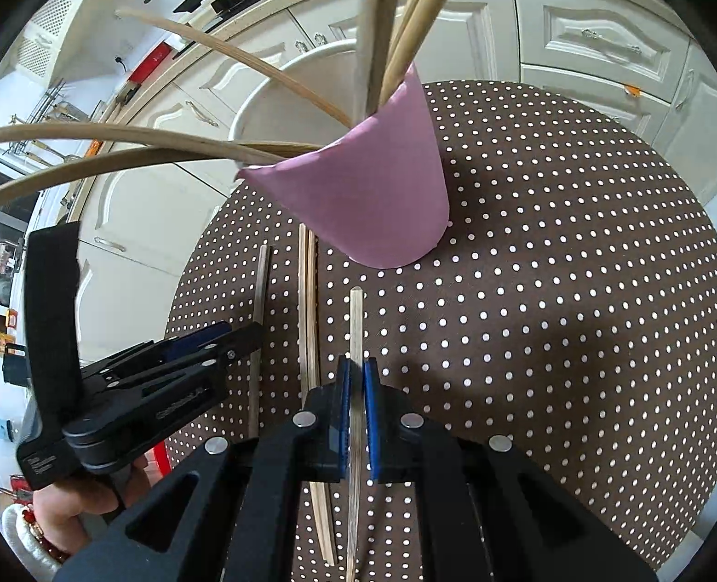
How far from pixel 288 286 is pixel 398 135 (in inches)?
5.33

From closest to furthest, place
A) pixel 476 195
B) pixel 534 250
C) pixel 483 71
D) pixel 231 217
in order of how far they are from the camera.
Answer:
pixel 534 250, pixel 476 195, pixel 231 217, pixel 483 71

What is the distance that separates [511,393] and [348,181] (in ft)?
0.415

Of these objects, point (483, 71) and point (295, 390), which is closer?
point (295, 390)

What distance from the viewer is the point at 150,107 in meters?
0.535

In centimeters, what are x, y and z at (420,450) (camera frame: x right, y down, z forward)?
(1.6, 4.2, 6.5)

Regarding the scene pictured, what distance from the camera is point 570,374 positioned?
11.4cm

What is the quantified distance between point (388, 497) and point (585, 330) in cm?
14.5

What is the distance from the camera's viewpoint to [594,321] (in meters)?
0.114

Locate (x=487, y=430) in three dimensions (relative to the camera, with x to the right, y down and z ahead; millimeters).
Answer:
(68, 73, 124)

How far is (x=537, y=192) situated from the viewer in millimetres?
141

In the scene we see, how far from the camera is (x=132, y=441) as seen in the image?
0.223 feet

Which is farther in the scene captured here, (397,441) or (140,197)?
(140,197)

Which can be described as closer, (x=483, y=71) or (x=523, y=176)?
(x=523, y=176)

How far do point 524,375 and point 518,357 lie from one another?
0.011 metres

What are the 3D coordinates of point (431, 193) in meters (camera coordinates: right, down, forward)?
(0.033, -0.044, 0.119)

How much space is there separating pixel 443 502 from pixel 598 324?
0.133 m

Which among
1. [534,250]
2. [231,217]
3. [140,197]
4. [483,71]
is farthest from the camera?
[140,197]

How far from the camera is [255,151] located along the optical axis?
8.1 centimetres

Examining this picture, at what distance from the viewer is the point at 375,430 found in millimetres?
75

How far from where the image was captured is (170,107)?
554 millimetres

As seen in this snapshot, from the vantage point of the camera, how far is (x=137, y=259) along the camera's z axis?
2.594 feet

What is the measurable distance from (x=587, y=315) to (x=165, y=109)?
3.240 feet
